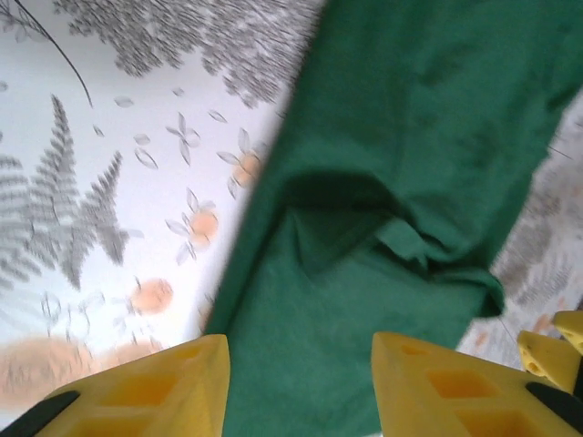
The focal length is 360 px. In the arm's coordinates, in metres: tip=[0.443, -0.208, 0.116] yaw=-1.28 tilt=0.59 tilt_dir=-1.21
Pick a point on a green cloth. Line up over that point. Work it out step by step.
Green cloth: at (422, 120)
Going straight down, the gripper lands at: (185, 224)
Offset right in the picture ≈ 0.142 m
Offset up in the picture ≈ 0.037 m
Picture right, in the arm's axes = (cos(yaw), sin(yaw)) = (cos(-1.28), sin(-1.28)) = (0.287, -0.958)
Picture up, in the arm's axes = (-sin(yaw), cos(yaw)) = (0.958, 0.287)
Move = offset right * picture right + offset up * picture up = 0.142 * (0.287, -0.958) + 0.037 * (0.958, 0.287) = (0.076, -0.125) m
Target = tip + move = (0.443, -0.208) + (0.076, -0.125) = (0.519, -0.333) m
Length of the move = sqrt(0.076^2 + (-0.125)^2) = 0.146 m
Lined up already (within 0.02 m)? 0.146 >= 0.02, so no
